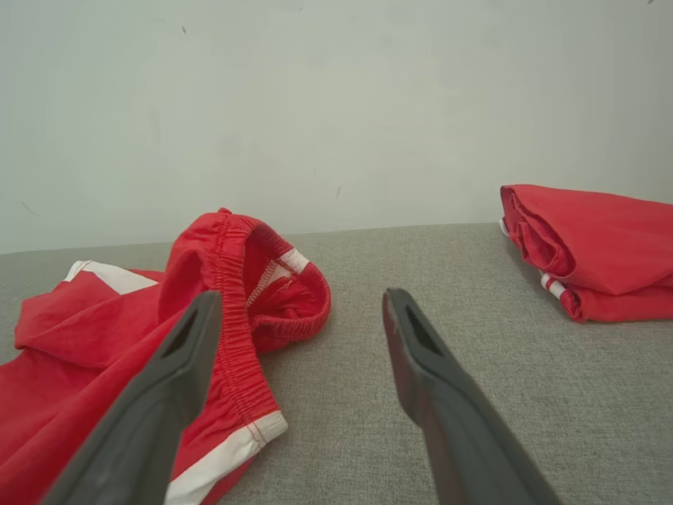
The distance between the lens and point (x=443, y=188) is 57.2 centimetres.
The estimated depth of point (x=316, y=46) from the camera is 51.0 centimetres.
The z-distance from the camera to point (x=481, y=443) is 6.9 centimetres.
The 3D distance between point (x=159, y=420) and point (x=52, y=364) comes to 24.4 centimetres.
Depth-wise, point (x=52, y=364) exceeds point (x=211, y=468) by 7.8 centimetres.
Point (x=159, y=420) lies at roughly 7.0 centimetres from the camera.
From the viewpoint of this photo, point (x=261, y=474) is 19.6 centimetres away.
